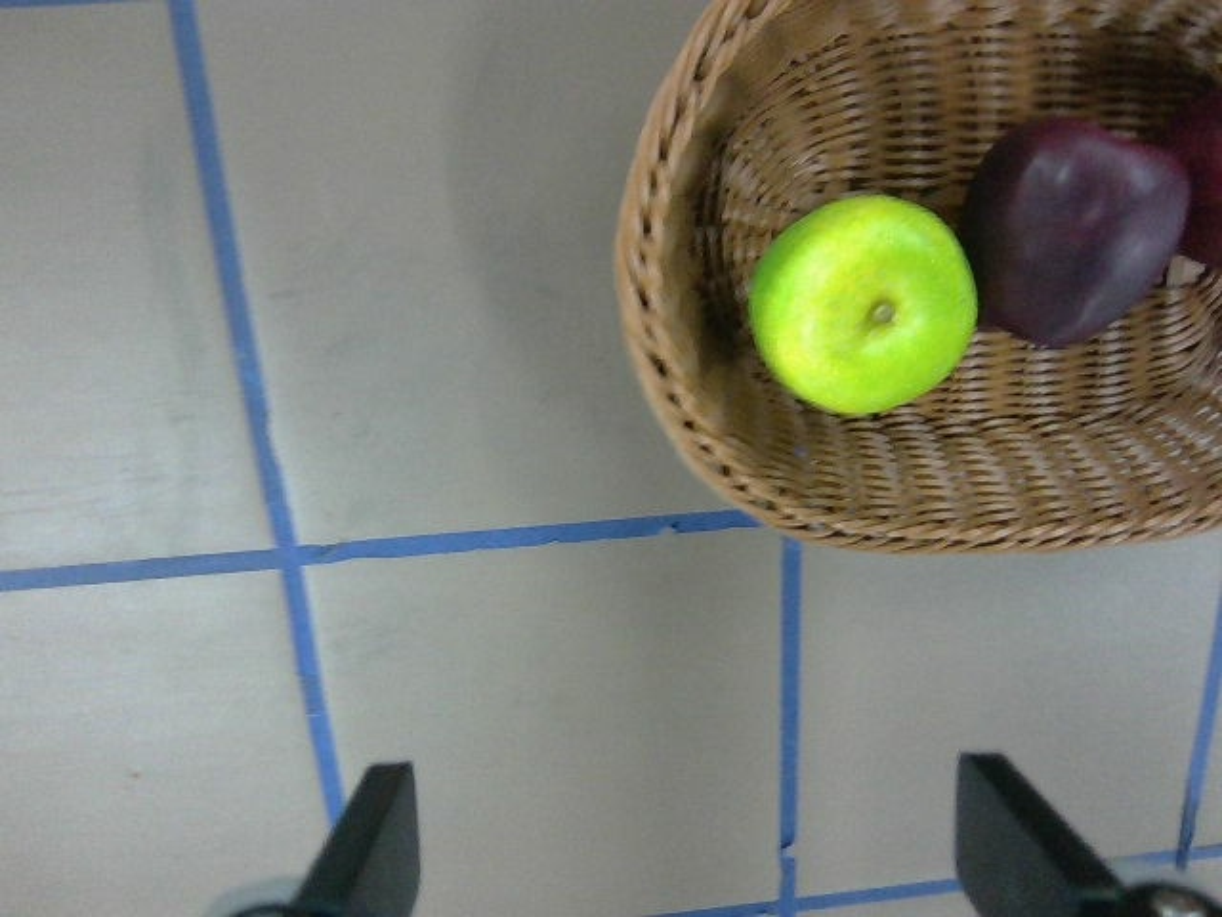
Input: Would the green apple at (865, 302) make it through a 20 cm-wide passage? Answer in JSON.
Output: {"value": true}
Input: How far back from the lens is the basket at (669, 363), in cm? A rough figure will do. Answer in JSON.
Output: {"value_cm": 33}
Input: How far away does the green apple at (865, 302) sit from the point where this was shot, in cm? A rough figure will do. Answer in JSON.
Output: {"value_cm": 32}
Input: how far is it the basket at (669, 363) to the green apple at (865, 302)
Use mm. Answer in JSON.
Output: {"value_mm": 73}
